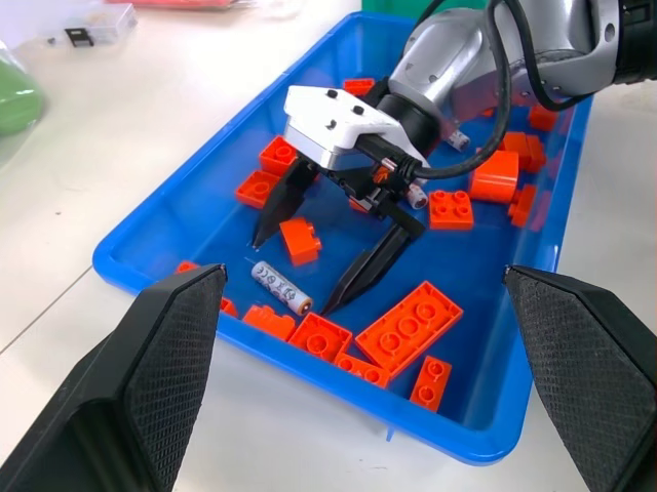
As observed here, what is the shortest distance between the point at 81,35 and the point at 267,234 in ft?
1.395

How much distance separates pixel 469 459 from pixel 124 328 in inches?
5.52

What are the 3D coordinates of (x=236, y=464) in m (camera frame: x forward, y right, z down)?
(0.208, -0.048, 0.112)

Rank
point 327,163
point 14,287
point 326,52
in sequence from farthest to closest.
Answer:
point 326,52 > point 14,287 > point 327,163

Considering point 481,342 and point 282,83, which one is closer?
point 481,342

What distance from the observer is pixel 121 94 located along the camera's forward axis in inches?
17.18

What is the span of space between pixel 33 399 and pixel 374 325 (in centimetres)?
20.7

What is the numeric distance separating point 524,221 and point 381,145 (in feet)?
0.446

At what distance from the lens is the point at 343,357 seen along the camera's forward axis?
0.221 m

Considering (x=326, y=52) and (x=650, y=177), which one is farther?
(x=326, y=52)

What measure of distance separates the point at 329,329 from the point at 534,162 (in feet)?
0.668

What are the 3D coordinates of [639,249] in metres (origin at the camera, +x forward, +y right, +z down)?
(0.274, 0.213, 0.000)

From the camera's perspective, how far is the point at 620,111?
36.9cm

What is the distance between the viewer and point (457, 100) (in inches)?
9.37

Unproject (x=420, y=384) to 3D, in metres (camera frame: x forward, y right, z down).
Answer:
(0.214, 0.049, 0.073)

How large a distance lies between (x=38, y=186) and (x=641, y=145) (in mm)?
525

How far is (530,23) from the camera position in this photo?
21.3 cm

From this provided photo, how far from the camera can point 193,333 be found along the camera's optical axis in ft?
0.263

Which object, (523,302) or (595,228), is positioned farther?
(595,228)

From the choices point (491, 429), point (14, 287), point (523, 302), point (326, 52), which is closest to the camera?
point (523, 302)

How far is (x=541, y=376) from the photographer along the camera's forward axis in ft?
0.278

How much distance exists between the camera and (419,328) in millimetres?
229

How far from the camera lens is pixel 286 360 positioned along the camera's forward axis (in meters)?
0.186
